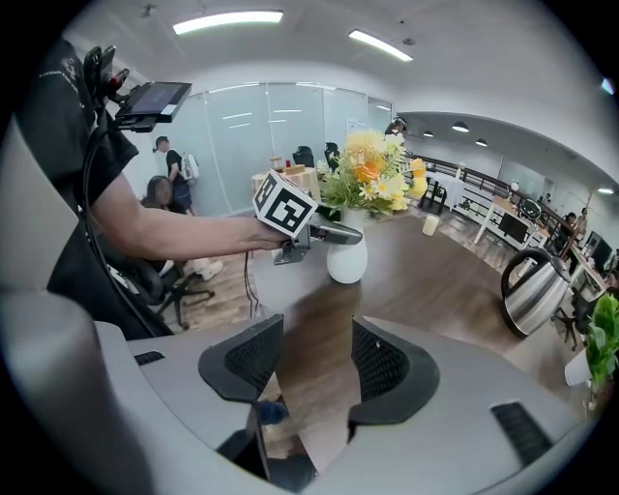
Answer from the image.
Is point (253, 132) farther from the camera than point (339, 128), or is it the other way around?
point (339, 128)

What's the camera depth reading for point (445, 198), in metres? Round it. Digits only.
2.1

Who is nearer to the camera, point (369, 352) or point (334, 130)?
point (369, 352)

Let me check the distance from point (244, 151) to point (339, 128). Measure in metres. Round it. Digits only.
2.0

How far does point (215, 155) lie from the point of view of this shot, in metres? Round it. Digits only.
2.0

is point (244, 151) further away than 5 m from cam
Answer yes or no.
No.

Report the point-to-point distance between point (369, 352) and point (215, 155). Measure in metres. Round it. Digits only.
3.0

